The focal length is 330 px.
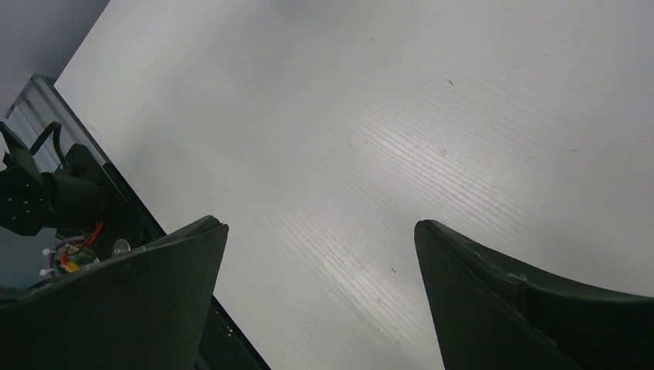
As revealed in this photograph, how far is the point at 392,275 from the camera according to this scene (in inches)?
10.92

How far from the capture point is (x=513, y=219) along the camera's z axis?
9.90 inches

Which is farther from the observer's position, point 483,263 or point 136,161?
point 136,161

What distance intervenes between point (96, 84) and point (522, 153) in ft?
1.790

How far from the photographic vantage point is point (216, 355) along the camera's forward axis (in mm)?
323

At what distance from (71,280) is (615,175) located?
1.009ft

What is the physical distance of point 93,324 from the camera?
66mm

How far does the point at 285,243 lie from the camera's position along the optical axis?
1.048 feet

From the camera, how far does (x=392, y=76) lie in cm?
30.9

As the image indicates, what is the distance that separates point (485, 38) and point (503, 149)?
9.9 cm

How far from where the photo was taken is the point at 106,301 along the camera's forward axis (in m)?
0.070

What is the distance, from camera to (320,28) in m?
0.349

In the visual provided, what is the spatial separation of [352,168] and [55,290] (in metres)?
0.261

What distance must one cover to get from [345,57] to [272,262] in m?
0.214

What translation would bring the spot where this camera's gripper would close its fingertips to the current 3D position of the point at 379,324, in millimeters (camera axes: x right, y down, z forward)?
(48, 99, 125)

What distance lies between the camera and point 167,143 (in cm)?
40.2

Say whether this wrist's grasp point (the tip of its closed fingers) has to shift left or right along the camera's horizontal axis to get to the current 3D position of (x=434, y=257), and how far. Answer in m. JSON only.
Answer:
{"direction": "right", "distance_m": 0.044}

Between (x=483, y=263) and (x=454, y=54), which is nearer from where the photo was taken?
(x=483, y=263)

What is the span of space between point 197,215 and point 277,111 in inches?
5.68

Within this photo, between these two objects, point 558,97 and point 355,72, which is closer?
point 558,97

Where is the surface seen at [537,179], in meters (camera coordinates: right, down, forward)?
(0.162, -0.003, 0.250)

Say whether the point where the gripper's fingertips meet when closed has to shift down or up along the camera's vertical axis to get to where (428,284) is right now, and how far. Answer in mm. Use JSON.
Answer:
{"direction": "down", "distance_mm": 22}

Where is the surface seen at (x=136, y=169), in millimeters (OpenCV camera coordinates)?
(-235, -18, 414)

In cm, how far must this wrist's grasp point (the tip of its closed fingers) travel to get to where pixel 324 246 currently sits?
16.0

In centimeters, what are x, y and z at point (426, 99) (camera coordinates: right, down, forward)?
(9.0, -7.5, 29.4)

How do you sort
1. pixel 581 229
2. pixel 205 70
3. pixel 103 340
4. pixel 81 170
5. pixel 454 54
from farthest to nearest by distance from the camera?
pixel 81 170, pixel 205 70, pixel 454 54, pixel 581 229, pixel 103 340

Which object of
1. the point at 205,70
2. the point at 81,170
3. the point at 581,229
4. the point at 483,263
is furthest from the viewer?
the point at 81,170
